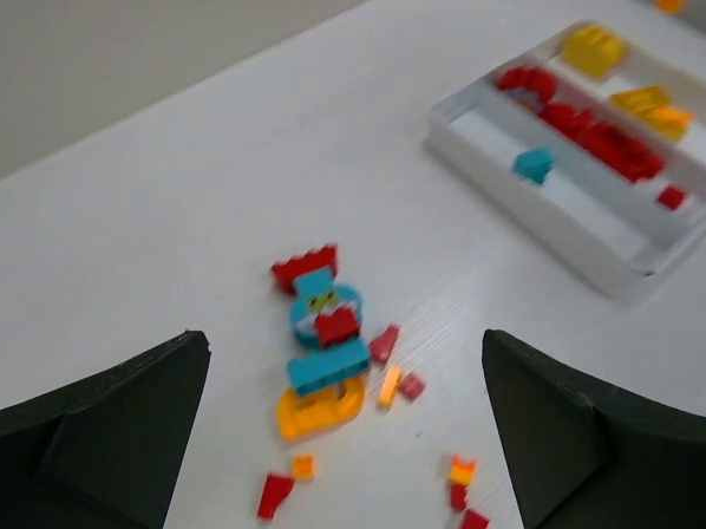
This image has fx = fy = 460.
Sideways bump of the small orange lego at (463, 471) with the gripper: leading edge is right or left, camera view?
right
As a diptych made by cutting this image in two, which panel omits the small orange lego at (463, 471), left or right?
left
